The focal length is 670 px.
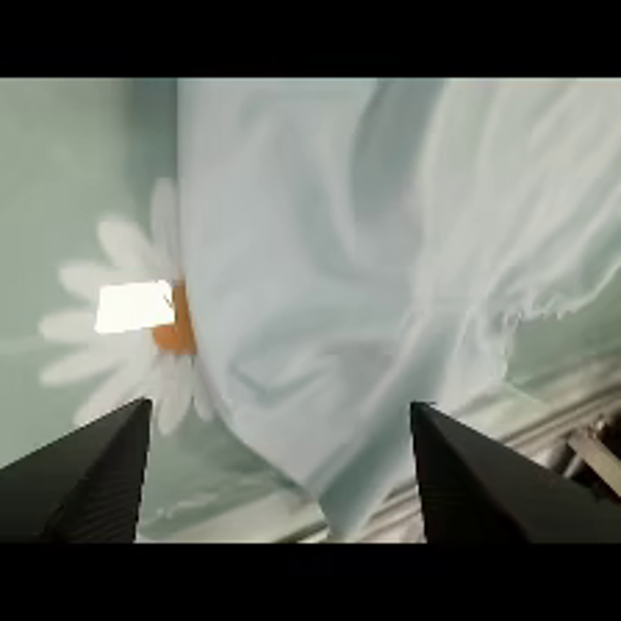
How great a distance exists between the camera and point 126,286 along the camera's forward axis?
0.24 meters

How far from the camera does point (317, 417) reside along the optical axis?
35.3 cm

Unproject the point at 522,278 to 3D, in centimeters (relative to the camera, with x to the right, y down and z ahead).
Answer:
(14.6, -2.7, 41.6)

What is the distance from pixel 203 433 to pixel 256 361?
41mm

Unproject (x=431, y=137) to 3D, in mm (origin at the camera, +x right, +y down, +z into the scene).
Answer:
(64, -83, 298)

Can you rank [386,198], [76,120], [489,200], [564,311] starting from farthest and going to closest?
[564,311] → [489,200] → [386,198] → [76,120]

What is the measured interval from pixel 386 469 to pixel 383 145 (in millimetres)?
218

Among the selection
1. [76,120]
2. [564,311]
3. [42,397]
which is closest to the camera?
[76,120]

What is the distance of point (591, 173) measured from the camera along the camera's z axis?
15.84 inches

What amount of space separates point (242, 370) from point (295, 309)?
0.04 meters

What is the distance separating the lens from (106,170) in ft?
0.69

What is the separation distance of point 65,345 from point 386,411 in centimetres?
21.7

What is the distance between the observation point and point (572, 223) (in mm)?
420

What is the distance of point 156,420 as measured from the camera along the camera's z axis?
278 millimetres

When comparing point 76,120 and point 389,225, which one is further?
point 389,225

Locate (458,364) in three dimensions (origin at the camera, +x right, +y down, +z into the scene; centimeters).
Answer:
(10.7, 2.7, 42.1)

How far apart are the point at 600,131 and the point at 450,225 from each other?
12.3cm

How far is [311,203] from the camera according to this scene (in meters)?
0.27

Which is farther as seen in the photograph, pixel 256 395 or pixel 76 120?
pixel 256 395

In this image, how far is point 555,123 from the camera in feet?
1.16

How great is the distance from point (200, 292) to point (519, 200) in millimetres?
203

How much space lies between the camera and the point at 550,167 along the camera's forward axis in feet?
1.22

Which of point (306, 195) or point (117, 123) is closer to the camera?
point (117, 123)
